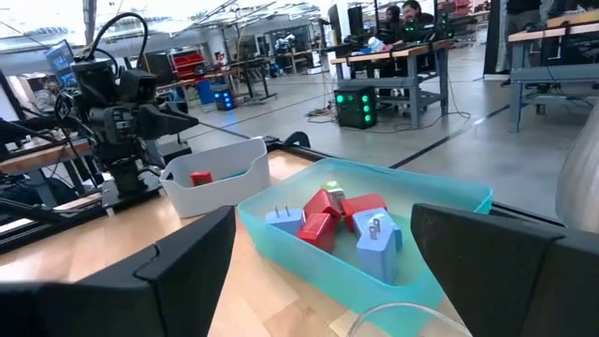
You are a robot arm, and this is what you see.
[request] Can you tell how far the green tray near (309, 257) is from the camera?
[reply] 0.31 m.
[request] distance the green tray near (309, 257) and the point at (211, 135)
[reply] 4.58 m.
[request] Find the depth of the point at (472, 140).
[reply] 2.72 m.
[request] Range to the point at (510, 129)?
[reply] 2.75 m.
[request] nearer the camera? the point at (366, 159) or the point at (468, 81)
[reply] The point at (366, 159).
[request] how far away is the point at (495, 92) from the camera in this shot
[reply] 4.00 m.
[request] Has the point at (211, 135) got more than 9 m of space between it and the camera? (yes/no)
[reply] No.
